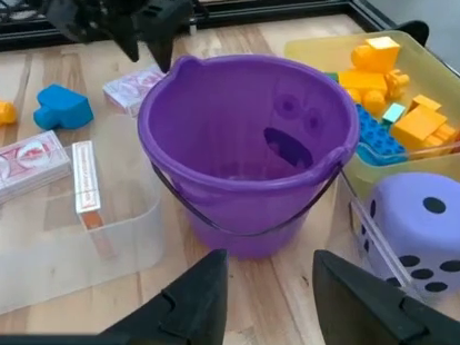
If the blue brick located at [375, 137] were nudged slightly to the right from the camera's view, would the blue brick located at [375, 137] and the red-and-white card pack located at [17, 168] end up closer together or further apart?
further apart
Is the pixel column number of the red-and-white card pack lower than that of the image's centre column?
yes
